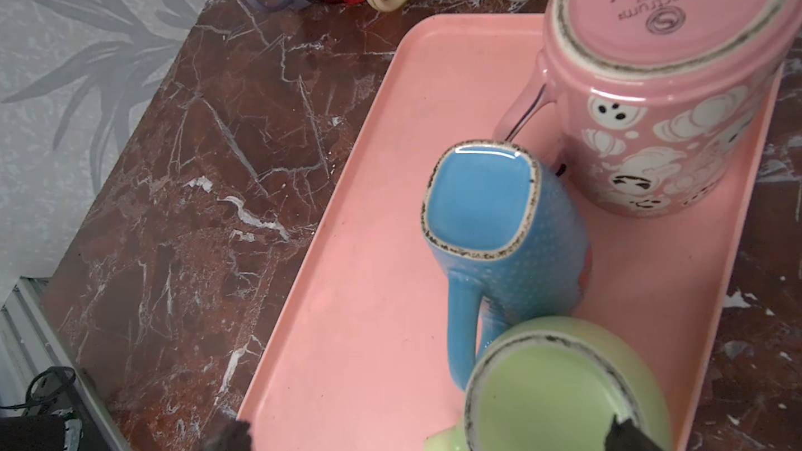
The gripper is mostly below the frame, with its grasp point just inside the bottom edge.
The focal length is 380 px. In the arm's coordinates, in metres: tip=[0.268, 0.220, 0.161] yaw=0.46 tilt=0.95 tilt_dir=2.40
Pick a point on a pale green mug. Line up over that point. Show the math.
Pale green mug: pixel (545, 432)
Spot straight below the gripper: (476, 426)
Gap right in the image ≈ 0.024 m
Gap up in the image ≈ -0.001 m
Image right, in the arm's axes = (cos(yaw), sin(yaw)) = (cos(0.46), sin(0.46)) = (0.896, 0.444)
Image up, in the arm's axes = (-sin(yaw), cos(yaw)) = (-0.444, 0.896)
Move = gap right * image right + gap up * image up = 0.024 * (0.896, 0.444) + (-0.001) * (-0.444, 0.896) = (0.022, 0.010) m
New position = tip + move = (0.268, 0.220) + (0.022, 0.010) = (0.290, 0.230) m
Distance to move = sqrt(0.022^2 + 0.010^2) = 0.024 m
Lined up before the move (within 0.02 m)? 0.024 >= 0.02, so no
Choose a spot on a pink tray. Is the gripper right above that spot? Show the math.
Pink tray: pixel (366, 351)
Spot straight below the gripper: (476, 426)
Gap right in the image ≈ -0.115 m
Gap up in the image ≈ 0.037 m
Image right, in the arm's axes = (cos(yaw), sin(yaw)) = (cos(0.46), sin(0.46)) = (0.896, 0.444)
Image up, in the arm's axes = (-sin(yaw), cos(yaw)) = (-0.444, 0.896)
Move = gap right * image right + gap up * image up = -0.115 * (0.896, 0.444) + 0.037 * (-0.444, 0.896) = (-0.119, -0.018) m
New position = tip + move = (0.268, 0.220) + (-0.119, -0.018) = (0.149, 0.202) m
Distance to move = sqrt((-0.119)^2 + (-0.018)^2) = 0.120 m
Lined up (within 0.02 m)? 0.120 >= 0.02, so no
